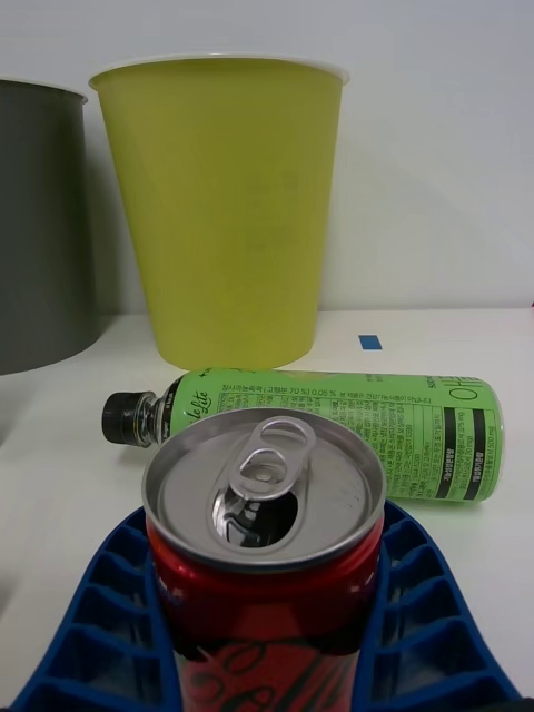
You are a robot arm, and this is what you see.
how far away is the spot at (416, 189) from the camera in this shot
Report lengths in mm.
About 470 mm
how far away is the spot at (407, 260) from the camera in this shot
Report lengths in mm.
About 507 mm
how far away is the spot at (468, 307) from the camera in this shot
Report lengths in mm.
About 529 mm
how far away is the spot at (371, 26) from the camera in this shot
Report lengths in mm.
About 403 mm
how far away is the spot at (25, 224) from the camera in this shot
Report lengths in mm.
About 352 mm
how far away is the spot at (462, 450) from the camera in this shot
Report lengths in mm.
About 200 mm
